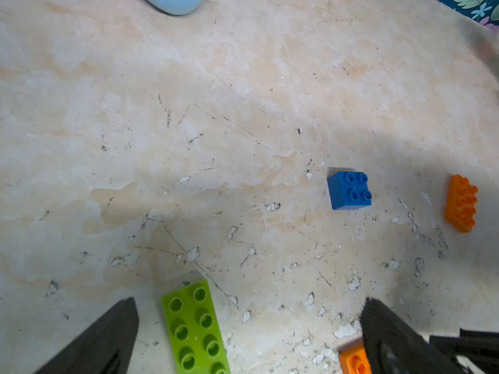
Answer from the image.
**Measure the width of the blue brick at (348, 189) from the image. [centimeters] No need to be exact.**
4cm

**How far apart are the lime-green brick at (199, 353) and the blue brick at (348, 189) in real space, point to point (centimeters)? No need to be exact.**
17cm

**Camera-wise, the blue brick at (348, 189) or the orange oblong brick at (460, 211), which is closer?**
the blue brick

